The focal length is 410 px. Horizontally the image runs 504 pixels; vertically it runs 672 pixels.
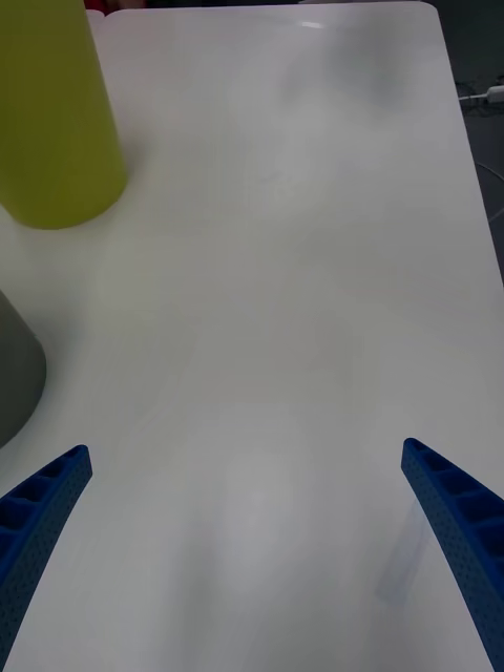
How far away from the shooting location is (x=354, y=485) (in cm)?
31.3

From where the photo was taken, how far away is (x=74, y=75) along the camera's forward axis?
0.362 m

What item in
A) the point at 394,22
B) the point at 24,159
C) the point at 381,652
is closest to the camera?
the point at 381,652

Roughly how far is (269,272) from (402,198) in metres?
0.183

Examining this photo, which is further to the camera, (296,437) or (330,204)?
(330,204)

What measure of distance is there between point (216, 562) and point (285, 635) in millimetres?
63

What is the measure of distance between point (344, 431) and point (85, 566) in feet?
0.712

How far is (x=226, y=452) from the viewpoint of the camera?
0.329m

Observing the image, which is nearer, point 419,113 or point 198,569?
point 198,569

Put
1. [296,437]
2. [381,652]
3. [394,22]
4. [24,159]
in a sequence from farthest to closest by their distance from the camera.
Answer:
[394,22], [24,159], [296,437], [381,652]

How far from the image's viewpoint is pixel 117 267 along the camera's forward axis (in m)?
0.435

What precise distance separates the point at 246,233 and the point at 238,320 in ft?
0.369

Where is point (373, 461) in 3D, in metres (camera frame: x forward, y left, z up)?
(0.322, -0.096, -0.097)

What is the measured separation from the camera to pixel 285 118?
55.1 cm

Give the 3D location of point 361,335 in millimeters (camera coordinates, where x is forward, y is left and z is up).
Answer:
(378, -102, 2)

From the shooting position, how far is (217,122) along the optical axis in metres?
0.556

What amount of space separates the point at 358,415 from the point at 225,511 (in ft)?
0.430

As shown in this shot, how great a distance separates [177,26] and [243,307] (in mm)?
608

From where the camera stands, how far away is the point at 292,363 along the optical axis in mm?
367

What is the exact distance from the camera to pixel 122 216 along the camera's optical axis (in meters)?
0.474

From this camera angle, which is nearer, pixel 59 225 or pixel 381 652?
pixel 381 652

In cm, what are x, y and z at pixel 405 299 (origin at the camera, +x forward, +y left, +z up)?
(39.6, -14.9, 3.7)

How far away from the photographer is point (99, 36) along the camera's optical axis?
2.347 ft
